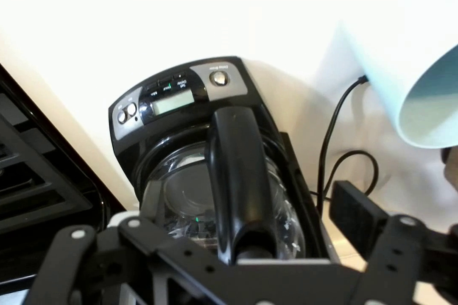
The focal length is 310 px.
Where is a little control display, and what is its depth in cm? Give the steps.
Pixel: (163, 105)
Edge pixels: (153, 109), (192, 95)
Span in the image = sqrt((192 - 153)^2 + (109 - 95)^2) = 41 px
Actual span: about 3.6 cm
Depth = focal length * actual span / span in the image = 310 * 3.6 / 41 = 27.2 cm
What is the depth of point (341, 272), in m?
0.092
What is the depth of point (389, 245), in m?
0.094
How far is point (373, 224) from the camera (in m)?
0.125
